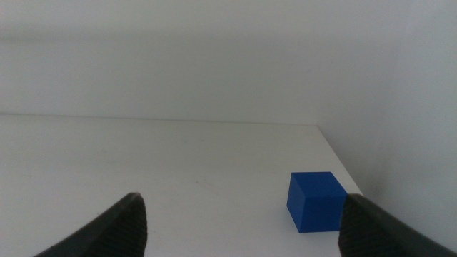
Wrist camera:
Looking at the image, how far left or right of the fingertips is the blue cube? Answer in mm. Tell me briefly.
From here, 89mm to the right.

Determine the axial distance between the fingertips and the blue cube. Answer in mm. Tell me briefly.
Something like 205mm.

